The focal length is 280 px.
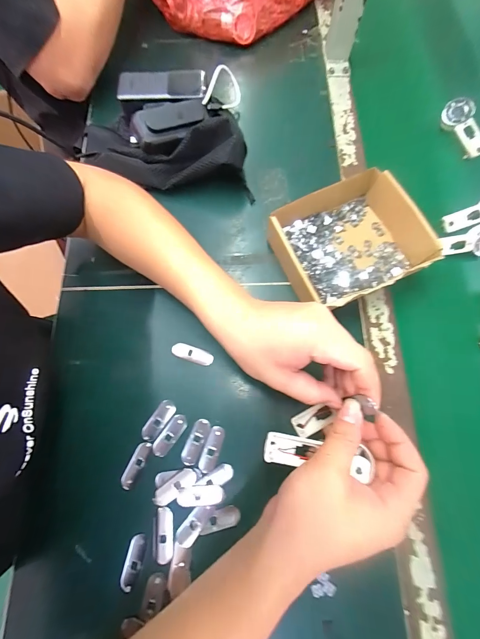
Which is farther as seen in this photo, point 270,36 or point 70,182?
point 270,36

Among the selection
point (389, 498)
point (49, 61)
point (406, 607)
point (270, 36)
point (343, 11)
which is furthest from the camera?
point (270, 36)

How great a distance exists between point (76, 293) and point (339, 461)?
0.368 m

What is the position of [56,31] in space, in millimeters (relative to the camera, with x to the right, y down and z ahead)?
(-235, -369, 362)

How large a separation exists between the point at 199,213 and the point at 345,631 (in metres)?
0.511

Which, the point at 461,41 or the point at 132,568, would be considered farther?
the point at 461,41

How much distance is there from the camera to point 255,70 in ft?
1.659

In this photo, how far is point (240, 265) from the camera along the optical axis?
0.390 meters

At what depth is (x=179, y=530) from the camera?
0.298 meters

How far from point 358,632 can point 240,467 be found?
189 millimetres

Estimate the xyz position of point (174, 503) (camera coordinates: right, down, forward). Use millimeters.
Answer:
(-71, 202, 309)

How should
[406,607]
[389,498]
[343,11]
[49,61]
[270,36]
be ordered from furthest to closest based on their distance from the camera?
[270,36]
[343,11]
[49,61]
[406,607]
[389,498]

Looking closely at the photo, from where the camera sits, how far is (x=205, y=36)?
498 millimetres

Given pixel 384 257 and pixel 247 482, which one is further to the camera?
pixel 384 257

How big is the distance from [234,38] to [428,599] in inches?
32.04

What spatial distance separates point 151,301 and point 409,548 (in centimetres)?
40.0

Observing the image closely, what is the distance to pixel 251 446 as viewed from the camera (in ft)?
1.067

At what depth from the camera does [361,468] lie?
0.235 m

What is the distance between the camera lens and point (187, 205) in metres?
0.418

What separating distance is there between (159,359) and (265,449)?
0.569 feet

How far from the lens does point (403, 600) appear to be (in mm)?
283

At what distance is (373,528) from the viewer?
0.666ft

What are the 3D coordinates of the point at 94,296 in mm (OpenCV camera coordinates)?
(-197, -31, 381)
